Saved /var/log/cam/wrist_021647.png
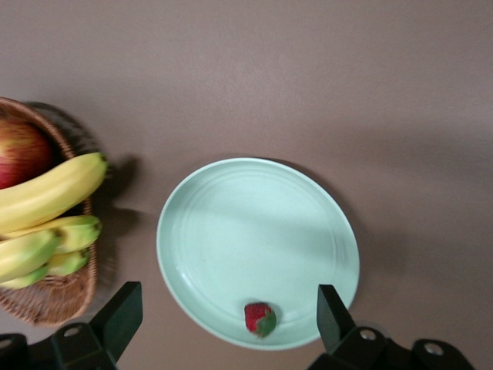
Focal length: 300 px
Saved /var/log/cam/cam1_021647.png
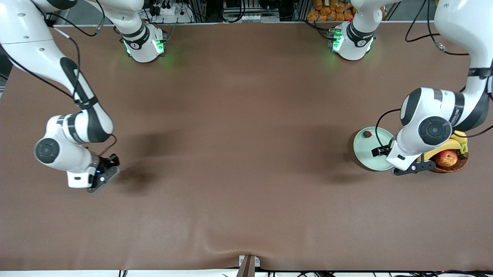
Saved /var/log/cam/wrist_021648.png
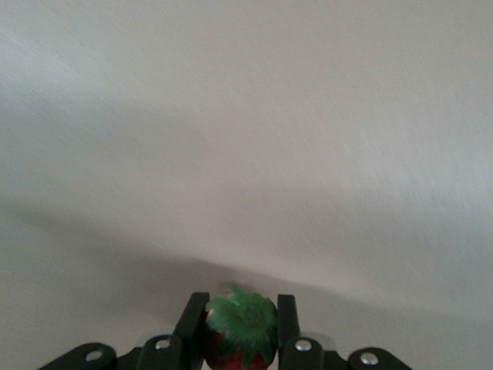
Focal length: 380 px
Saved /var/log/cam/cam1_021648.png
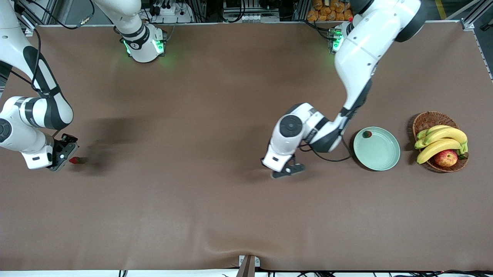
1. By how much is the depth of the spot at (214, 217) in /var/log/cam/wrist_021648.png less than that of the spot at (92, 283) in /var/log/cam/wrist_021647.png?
15.9 cm
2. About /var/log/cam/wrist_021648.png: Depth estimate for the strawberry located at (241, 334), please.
Around 13.5 cm
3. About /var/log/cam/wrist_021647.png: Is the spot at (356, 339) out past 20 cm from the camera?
No
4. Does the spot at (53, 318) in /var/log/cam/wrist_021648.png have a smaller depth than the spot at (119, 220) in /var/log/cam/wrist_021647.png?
Yes
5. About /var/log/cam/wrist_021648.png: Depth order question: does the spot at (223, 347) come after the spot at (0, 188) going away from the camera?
No
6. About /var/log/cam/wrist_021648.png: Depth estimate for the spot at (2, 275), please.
Around 18.2 cm
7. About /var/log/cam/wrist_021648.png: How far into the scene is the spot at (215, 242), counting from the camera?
Around 18.0 cm
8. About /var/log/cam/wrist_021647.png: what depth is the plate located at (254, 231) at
Around 30.1 cm
